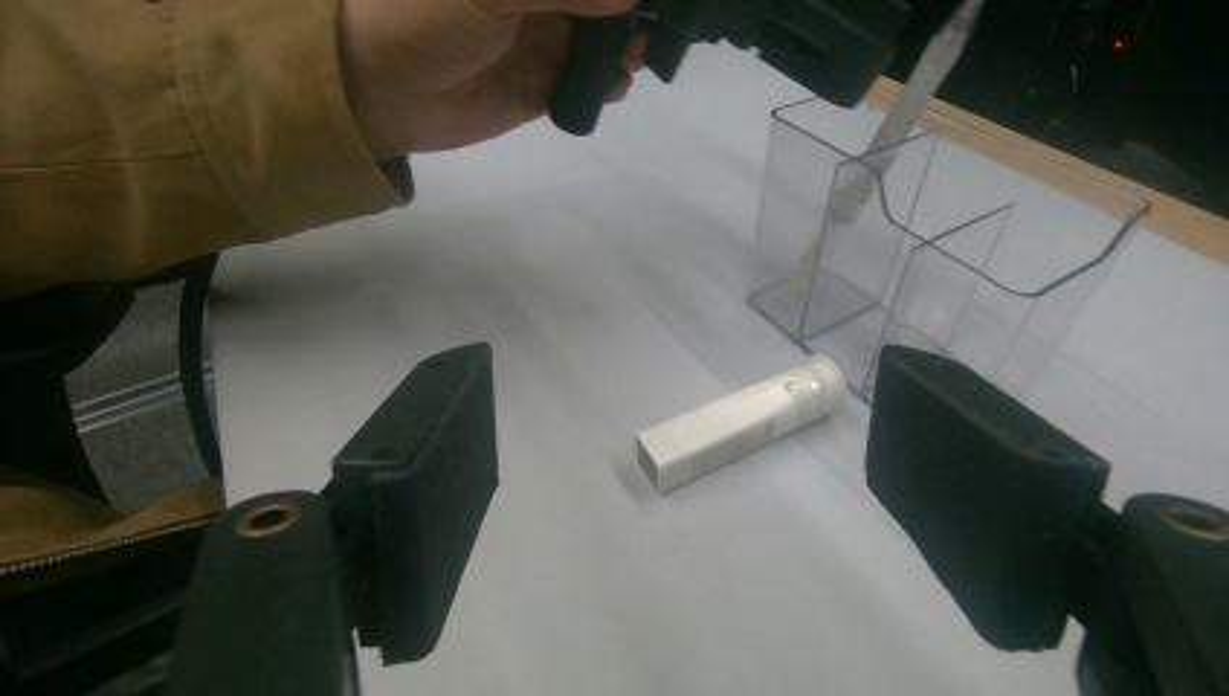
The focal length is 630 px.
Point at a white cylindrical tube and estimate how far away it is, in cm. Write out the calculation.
Position in the image: (734, 424)
Endpoints: (730, 395), (754, 448)
Size in the image = √((754 − 730)² + (448 − 395)²) = 58 px
Physical size ≈ 2.3 cm
Depth = focal length × physical size / size in the image = 630 × 2.3 / 58 = 25.0 cm
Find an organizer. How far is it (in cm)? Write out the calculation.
Position in the image: (937, 239)
Endpoints: (764, 198), (1069, 325)
Size in the image = √((1069 − 764)² + (325 − 198)²) = 330 px
Physical size ≈ 12.8 cm
Depth = focal length × physical size / size in the image = 630 × 12.8 / 330 = 24.4 cm
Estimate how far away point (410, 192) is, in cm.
31.4
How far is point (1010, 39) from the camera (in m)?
1.46
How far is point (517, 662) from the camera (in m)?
0.20
